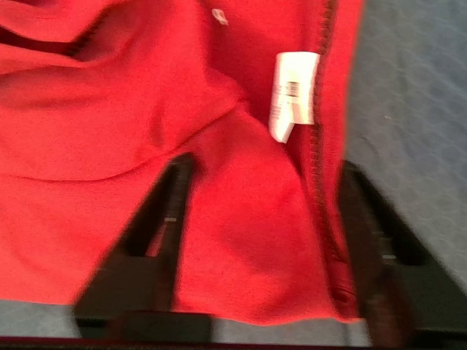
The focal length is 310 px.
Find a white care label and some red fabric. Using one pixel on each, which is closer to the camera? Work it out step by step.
White care label: pixel (297, 63), depth ≈ 10.9 cm
Red fabric: pixel (57, 130), depth ≈ 13.7 cm
Depths: 10.9 < 13.7
Closer to the camera: white care label
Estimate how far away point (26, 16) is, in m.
0.108
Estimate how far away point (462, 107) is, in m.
0.111
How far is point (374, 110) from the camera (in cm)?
11.6
